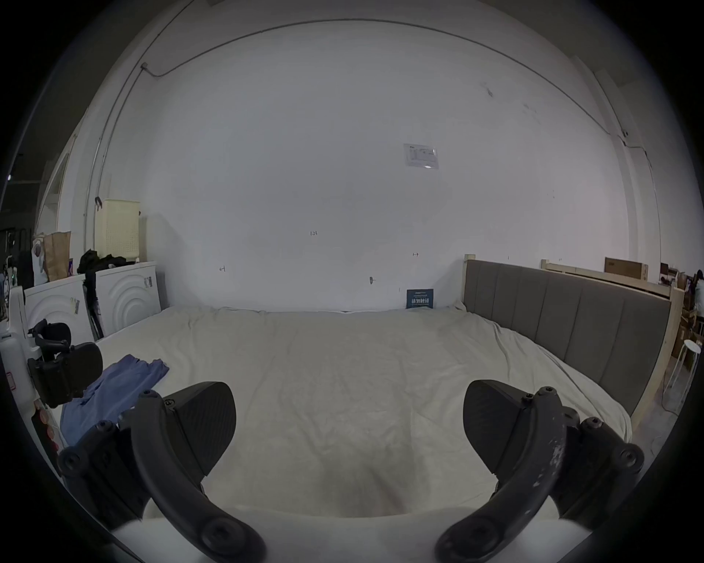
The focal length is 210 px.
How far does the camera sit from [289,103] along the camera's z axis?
1.030 meters

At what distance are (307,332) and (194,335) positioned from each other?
522 mm

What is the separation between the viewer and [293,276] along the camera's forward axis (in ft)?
4.013

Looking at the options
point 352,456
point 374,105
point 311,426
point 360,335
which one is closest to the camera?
point 352,456

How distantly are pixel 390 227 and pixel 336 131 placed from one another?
711mm

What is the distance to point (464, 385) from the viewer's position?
46.4 centimetres

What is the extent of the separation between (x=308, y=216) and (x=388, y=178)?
530 millimetres

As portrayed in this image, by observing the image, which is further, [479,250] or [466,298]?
[479,250]

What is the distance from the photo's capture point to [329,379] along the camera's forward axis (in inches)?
21.51

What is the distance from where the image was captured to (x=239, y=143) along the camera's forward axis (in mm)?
1075

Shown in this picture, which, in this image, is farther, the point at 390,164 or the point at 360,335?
the point at 390,164

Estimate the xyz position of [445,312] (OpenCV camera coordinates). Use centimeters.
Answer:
(52.2, 17.0, 108.5)

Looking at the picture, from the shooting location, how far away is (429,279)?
1.236 metres

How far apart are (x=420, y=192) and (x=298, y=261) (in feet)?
2.792

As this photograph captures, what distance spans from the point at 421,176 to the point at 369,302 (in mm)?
846

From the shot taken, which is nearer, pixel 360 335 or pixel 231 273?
pixel 360 335

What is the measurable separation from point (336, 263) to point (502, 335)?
937mm

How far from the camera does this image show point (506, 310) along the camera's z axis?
28.72 inches

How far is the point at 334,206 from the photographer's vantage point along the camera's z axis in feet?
3.825

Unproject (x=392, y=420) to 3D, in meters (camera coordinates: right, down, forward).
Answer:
(0.087, 0.302, 0.386)

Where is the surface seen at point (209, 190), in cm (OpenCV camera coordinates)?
(-98.8, -63.6, 112.6)

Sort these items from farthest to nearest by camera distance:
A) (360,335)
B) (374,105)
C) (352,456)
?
(374,105), (360,335), (352,456)

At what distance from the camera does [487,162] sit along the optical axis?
1107mm
